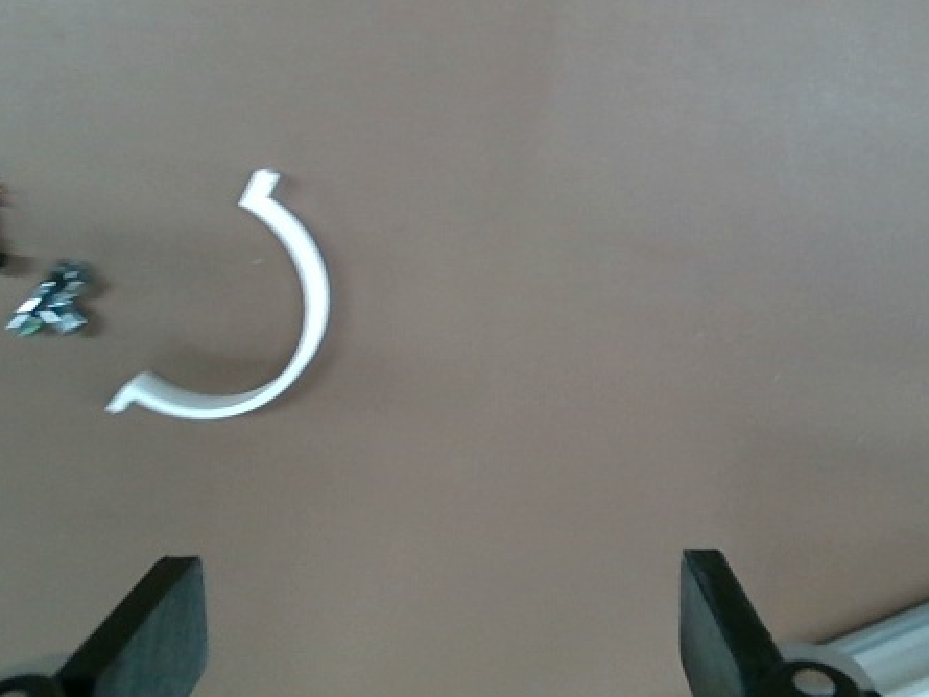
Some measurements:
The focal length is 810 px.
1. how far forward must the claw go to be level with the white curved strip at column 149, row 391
382 millimeters along the approach axis.
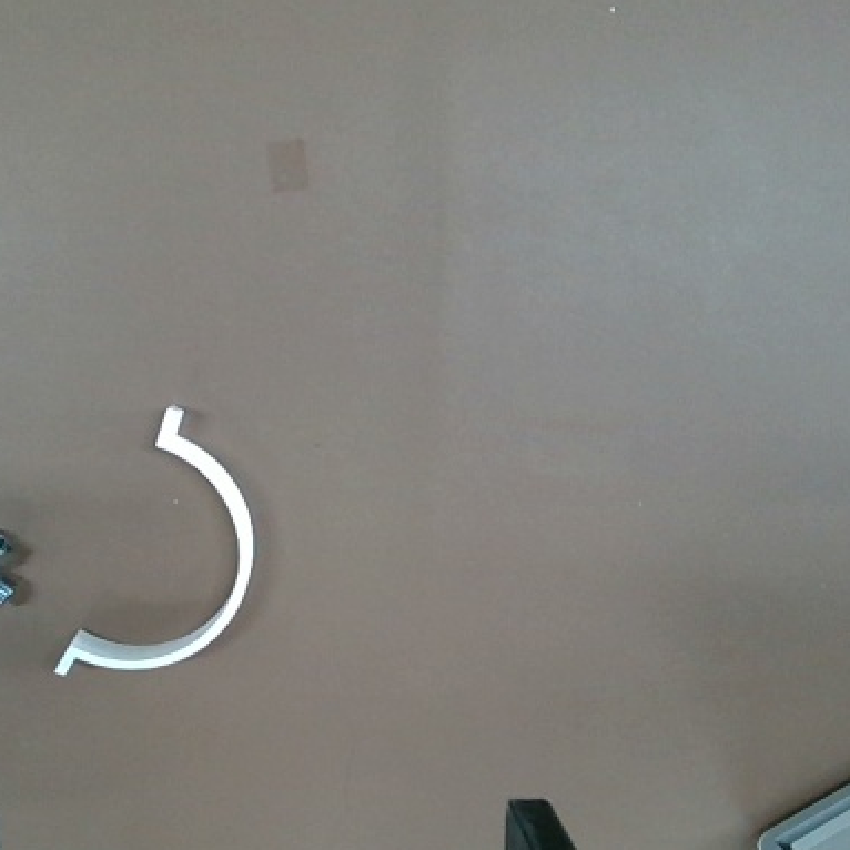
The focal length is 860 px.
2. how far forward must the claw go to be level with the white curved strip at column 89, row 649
408 millimeters along the approach axis.
